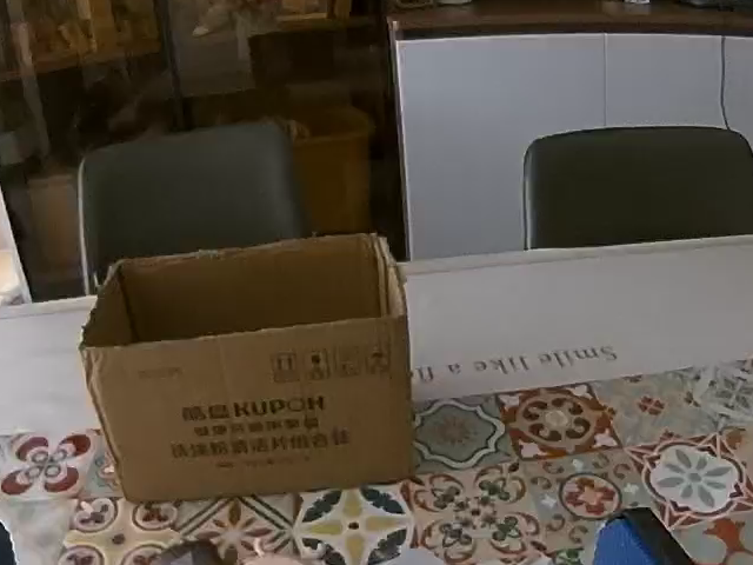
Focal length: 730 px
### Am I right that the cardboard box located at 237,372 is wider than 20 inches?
Nope.

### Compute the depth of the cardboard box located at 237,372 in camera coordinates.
Approximately 49.5 centimeters.

